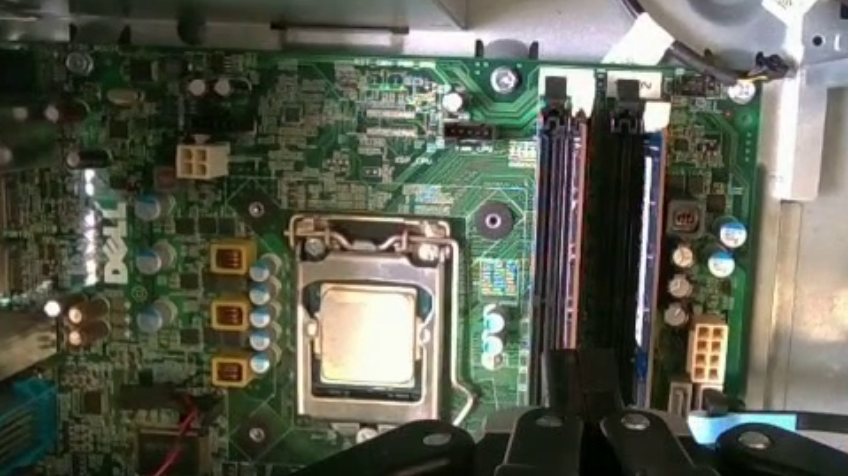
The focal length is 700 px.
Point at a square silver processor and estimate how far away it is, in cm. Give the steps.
Position in the image: (367, 322)
Edge pixels: (364, 384), (370, 285)
Span in the image = √((370 − 364)² + (384 − 285)²) = 99 px
Real span ≈ 3.2 cm
Depth = focal length × real span ÷ span in the image = 700 × 3.2 ÷ 99 = 22.6 cm
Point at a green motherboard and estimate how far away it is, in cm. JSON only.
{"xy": [312, 248], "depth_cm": 22.0}
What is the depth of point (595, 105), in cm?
20.5
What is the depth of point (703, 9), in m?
0.221
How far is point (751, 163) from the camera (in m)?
0.216
